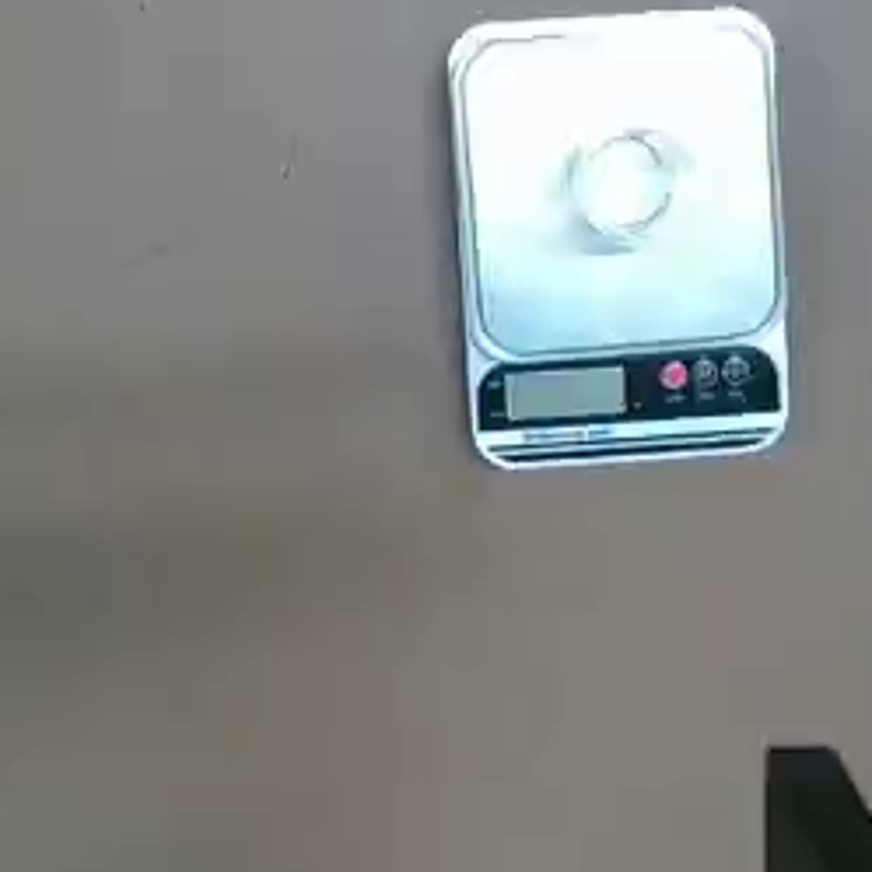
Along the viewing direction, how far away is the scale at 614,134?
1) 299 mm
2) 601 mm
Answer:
2
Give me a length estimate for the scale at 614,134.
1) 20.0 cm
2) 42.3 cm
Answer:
1
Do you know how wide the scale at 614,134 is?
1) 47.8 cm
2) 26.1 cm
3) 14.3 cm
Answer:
3
